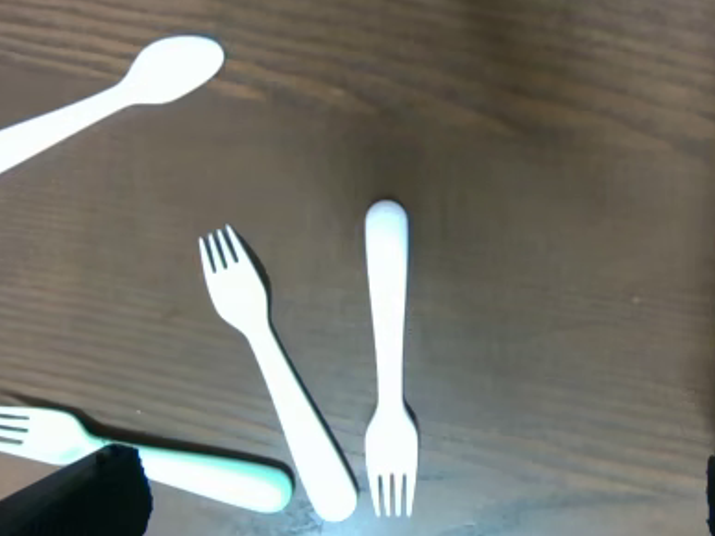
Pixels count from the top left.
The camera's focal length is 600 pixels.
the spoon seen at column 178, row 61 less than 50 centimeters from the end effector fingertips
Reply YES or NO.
YES.
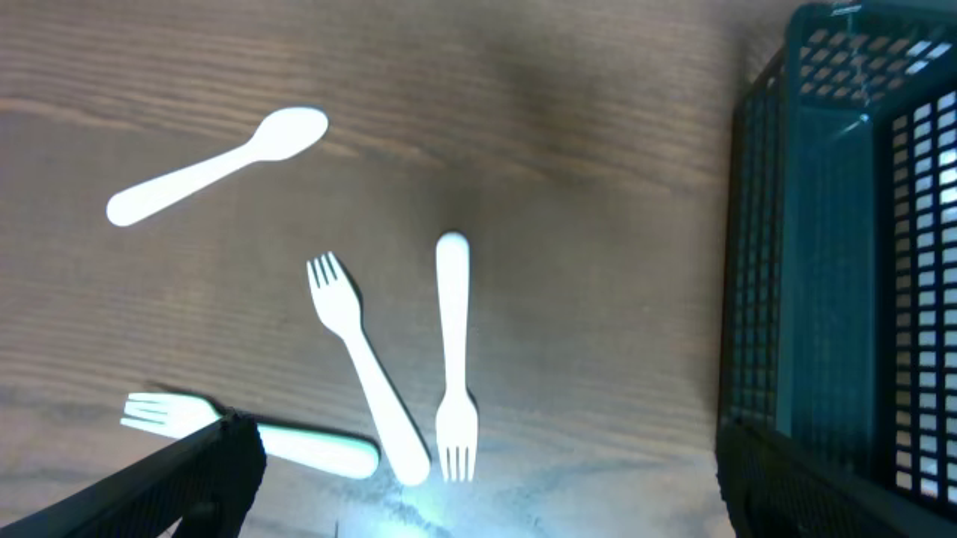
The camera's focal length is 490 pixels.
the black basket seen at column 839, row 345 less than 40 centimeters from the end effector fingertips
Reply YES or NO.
YES.
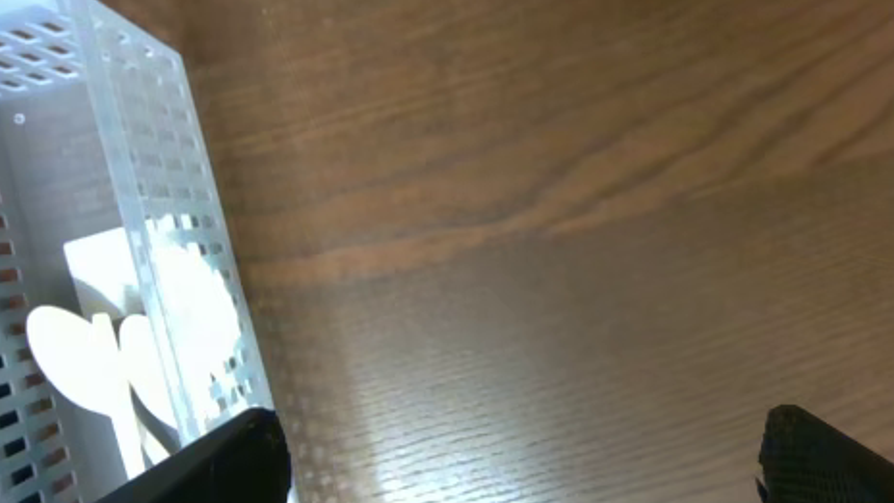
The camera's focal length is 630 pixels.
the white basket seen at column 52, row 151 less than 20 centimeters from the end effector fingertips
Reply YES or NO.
NO.
